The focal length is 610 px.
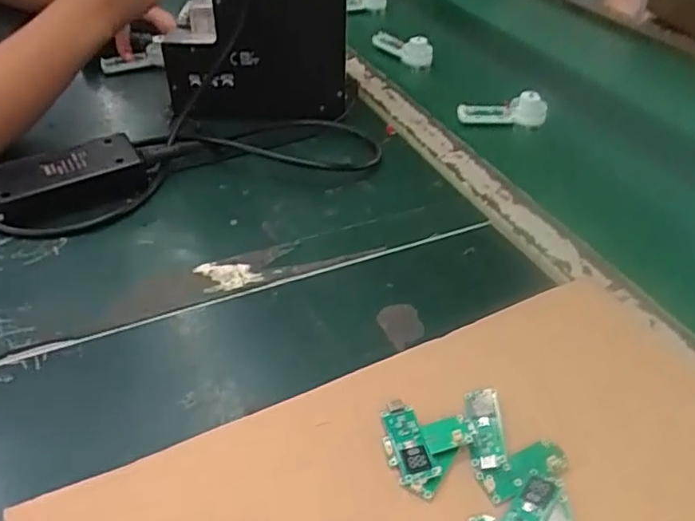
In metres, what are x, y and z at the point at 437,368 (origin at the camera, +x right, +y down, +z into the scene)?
(0.056, 0.067, 0.379)

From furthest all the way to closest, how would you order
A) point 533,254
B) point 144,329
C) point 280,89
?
point 280,89
point 533,254
point 144,329

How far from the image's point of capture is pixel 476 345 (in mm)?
396

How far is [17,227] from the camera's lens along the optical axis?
18.82 inches

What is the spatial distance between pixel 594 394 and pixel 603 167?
392mm

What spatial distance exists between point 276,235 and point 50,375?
191 mm

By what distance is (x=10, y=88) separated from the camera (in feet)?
1.79

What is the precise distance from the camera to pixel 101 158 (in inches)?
19.80

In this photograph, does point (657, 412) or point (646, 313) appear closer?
point (657, 412)

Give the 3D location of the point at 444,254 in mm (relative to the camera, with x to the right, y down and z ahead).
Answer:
(76, -4, 479)

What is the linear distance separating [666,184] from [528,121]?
202 millimetres

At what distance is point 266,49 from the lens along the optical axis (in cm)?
57.0

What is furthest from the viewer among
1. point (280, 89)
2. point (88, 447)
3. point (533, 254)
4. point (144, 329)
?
point (280, 89)

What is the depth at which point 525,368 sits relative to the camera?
0.38 m

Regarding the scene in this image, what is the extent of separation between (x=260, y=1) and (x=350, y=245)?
0.24 meters

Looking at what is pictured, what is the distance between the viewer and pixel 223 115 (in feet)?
2.04

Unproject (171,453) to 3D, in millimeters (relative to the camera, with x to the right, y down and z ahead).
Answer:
(-98, 107, 339)

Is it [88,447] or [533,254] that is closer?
[88,447]

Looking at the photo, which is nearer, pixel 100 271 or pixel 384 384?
pixel 384 384

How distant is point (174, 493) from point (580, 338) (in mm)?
268

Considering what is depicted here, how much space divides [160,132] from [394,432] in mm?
380

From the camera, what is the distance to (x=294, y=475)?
0.33m

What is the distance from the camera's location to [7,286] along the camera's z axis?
0.44 m
